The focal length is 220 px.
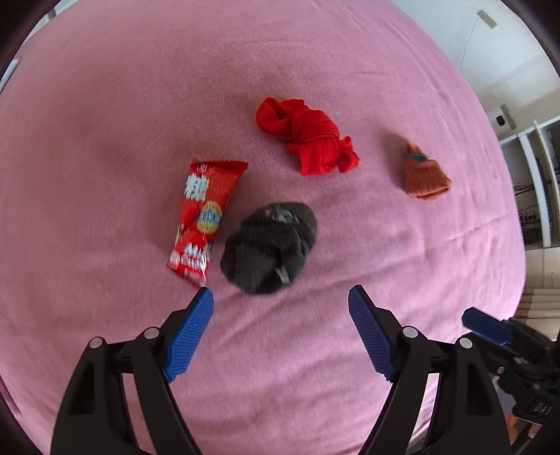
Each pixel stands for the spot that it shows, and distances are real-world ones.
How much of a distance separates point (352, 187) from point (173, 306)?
209mm

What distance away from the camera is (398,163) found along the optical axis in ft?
0.761

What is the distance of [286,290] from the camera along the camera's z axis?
18.7 cm

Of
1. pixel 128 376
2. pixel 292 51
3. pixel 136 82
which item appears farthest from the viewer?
pixel 292 51

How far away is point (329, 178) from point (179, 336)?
18.9 centimetres

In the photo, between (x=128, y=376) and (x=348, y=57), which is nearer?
(x=128, y=376)

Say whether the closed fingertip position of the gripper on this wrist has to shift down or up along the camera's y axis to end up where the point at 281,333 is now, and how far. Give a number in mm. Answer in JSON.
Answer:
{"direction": "down", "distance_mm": 56}

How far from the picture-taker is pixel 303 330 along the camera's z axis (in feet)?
0.613

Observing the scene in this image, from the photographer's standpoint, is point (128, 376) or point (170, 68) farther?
point (170, 68)

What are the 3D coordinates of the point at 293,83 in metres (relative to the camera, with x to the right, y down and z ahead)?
(0.016, -0.183, 0.215)

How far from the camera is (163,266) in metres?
0.169

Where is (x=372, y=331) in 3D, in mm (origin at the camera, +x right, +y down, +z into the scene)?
(40, 43, 81)

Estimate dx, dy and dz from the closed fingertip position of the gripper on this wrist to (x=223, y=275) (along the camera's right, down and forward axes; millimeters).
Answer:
(-48, 1, 47)

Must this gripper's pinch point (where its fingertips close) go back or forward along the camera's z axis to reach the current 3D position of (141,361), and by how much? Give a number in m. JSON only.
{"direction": "back", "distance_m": 0.076}

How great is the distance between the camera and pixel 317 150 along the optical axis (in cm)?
17.3

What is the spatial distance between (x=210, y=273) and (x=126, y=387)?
173 millimetres

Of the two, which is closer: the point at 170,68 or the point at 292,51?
the point at 170,68

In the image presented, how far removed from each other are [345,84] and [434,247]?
0.816 ft

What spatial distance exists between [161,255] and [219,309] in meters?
0.070

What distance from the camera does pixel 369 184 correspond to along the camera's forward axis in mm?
218

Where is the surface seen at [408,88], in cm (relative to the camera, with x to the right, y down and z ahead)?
(22.7, -25.7, 26.6)

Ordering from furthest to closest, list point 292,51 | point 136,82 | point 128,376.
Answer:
1. point 292,51
2. point 136,82
3. point 128,376

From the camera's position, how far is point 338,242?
0.202 metres

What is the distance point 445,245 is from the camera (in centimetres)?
23.9

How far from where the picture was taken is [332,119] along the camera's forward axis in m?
0.218

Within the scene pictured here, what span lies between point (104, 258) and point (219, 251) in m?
0.121

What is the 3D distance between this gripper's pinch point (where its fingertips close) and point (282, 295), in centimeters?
5.9
